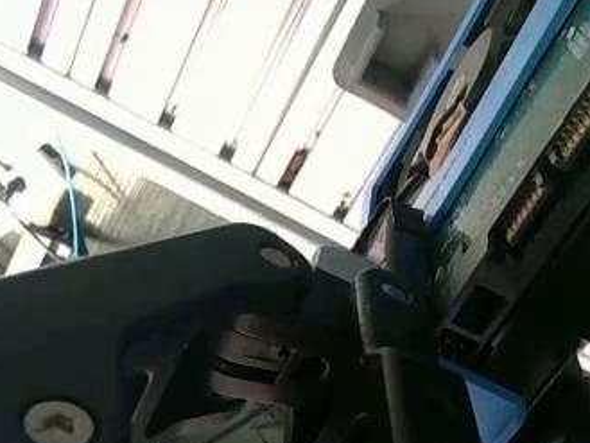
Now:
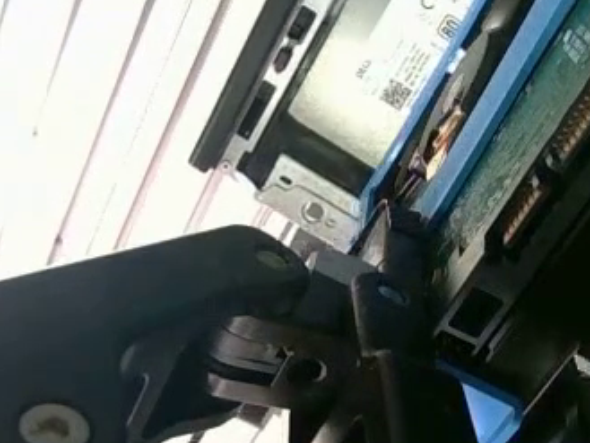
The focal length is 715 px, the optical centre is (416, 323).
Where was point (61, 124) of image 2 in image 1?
out of view
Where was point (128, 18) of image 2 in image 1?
out of view
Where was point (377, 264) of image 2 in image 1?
moved
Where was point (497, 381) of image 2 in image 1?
moved
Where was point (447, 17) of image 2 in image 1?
out of view
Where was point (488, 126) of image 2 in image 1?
moved
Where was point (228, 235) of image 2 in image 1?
on the gripper
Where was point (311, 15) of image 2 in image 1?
out of view
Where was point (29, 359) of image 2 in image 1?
on the gripper
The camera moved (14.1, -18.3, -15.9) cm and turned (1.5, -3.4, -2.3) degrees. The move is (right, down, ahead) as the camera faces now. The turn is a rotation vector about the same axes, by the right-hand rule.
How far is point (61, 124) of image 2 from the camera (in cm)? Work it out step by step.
In image 1: out of view, so can't triangulate
Depth ~ 47.9 cm
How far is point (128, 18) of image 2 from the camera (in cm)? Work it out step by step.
In image 1: out of view, so can't triangulate
Depth ~ 44.1 cm
